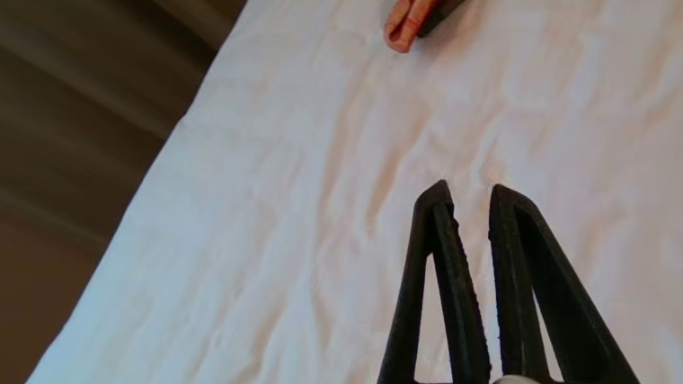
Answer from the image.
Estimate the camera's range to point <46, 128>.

~1.348 m

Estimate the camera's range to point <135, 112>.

~1.424 m

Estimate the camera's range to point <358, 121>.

~0.544 m

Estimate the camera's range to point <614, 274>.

~0.301 m

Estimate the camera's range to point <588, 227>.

~0.327 m

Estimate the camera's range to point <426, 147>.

~0.466 m

